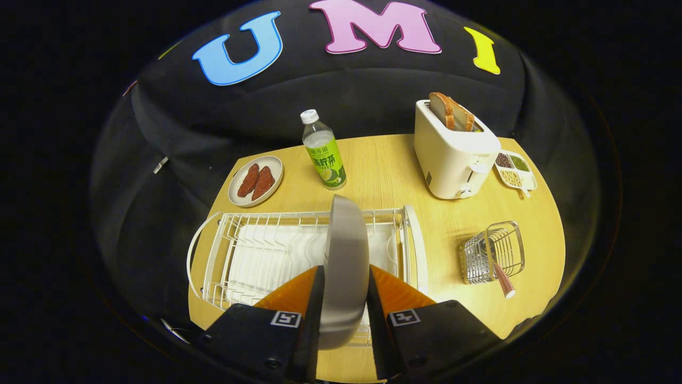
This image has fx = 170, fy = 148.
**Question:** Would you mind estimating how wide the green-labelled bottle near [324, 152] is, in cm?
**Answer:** It measures about 6 centimetres.

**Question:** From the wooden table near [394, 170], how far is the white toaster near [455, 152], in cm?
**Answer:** approx 20 centimetres

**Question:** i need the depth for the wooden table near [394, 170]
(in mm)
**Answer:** Looks like 411 millimetres.

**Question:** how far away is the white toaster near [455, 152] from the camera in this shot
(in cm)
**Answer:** Close to 22 centimetres.

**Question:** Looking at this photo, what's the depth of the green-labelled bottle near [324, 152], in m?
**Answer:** Estimated at 0.30 metres.

